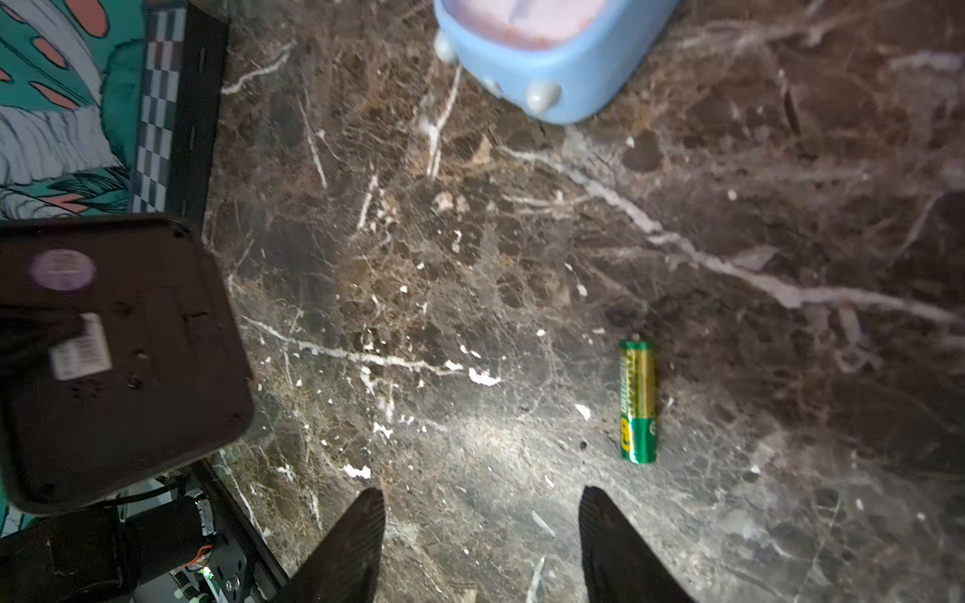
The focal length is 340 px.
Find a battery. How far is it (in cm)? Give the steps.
Pixel: (637, 401)
Opposite edges: (620, 401), (657, 401)
Apparent size = 657 - 620 = 37 px
Physical size: about 1.5 cm
Depth = focal length * physical size / apparent size = 340 * 1.5 / 37 = 13.8 cm
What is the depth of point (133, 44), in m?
0.434
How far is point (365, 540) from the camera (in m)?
0.080
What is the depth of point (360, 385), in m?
0.252
